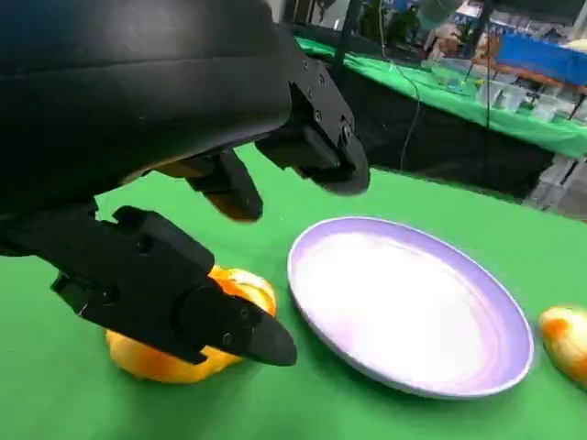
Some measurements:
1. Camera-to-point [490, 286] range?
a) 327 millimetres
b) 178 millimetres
a
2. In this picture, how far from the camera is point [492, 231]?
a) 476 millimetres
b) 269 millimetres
a
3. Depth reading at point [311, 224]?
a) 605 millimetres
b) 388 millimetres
b
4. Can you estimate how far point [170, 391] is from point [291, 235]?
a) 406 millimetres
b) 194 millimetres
b
